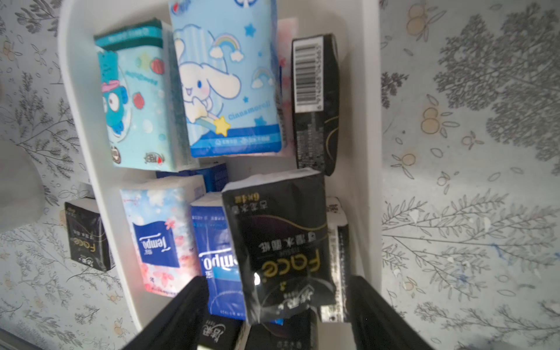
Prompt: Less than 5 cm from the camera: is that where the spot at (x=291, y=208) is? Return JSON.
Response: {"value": false}

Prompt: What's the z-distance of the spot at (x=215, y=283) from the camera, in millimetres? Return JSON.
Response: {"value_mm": 122}

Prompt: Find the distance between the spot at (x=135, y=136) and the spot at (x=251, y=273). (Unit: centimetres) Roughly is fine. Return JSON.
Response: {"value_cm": 9}

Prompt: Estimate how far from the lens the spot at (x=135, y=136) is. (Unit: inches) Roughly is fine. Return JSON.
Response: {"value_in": 4}

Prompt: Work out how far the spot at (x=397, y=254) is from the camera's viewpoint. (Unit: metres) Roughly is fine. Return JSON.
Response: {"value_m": 0.16}

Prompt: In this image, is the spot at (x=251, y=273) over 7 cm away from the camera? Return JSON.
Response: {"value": true}

